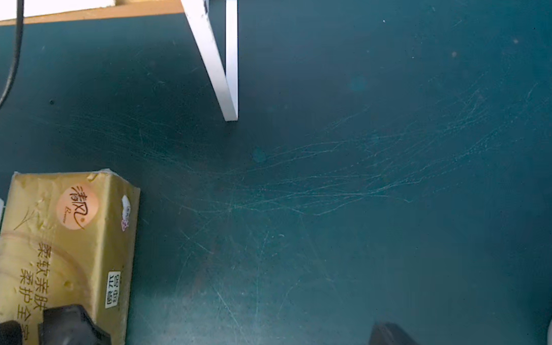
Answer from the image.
<question>Quick one: the point at x=223, y=331 or the point at x=232, y=32, which is farther out from the camera?</question>
<answer>the point at x=232, y=32</answer>
<question>Is the point at x=423, y=138 less than 56 cm away from where the picture was taken? (Y/N)</question>
<answer>Y</answer>
<question>What's the camera depth reading for the point at x=84, y=245 in cm?</question>
<answer>23.2 cm</answer>
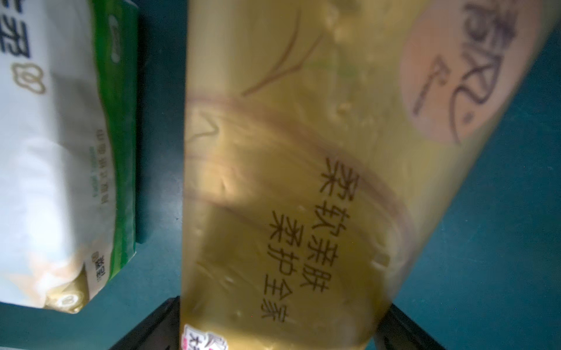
<question>Quick one: the point at x=76, y=40 or the point at x=109, y=172, which is farther out from the camera?</question>
<answer>the point at x=109, y=172</answer>
<question>Is the point at x=193, y=319 less than 13 cm away from where the picture was taken? (Y/N)</question>
<answer>Y</answer>
<question>What's the camera depth reading for the point at x=98, y=303 in cm?</question>
<answer>17.1 cm</answer>
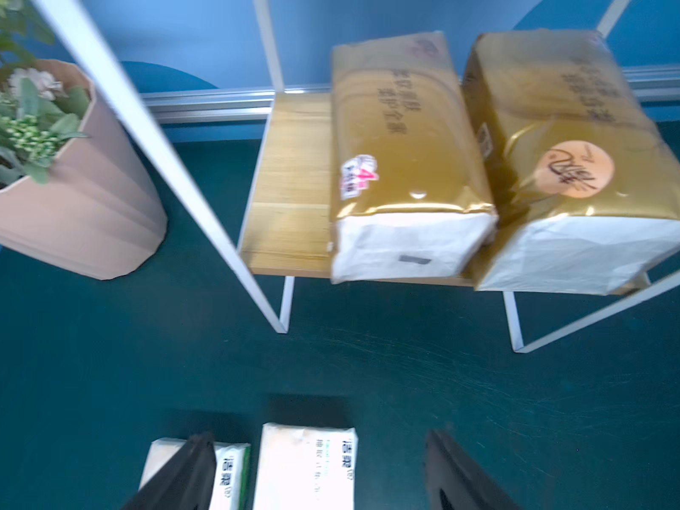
<question>Quick one: the point at x=111, y=415 or the point at x=489, y=169, which is farther out from the camera?</question>
<answer>the point at x=111, y=415</answer>
<question>Is the point at x=281, y=134 less than 14 cm away from where the picture was taken? (Y/N)</question>
<answer>N</answer>
<question>What's the camera depth reading for the point at x=517, y=287 in cm?</question>
<answer>18.4 cm</answer>
